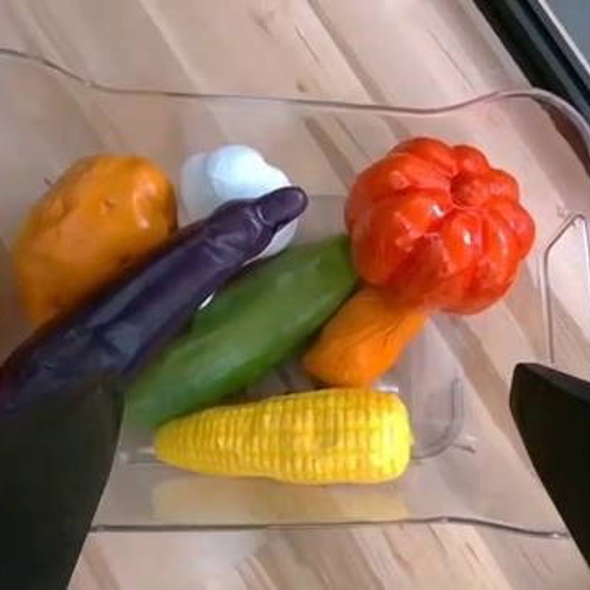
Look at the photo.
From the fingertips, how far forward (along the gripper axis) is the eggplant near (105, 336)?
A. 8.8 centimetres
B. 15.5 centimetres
A.
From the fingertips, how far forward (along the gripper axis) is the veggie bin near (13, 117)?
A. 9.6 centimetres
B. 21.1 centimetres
B.
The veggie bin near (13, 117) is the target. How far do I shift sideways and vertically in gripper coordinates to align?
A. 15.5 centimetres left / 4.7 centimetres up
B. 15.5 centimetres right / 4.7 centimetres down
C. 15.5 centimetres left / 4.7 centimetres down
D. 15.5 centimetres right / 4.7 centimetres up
A.
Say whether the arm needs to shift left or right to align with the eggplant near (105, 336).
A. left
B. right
A.
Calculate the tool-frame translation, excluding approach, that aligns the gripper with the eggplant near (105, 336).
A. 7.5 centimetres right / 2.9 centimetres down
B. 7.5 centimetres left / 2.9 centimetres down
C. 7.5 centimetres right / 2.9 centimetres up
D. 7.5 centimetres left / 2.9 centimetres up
B.
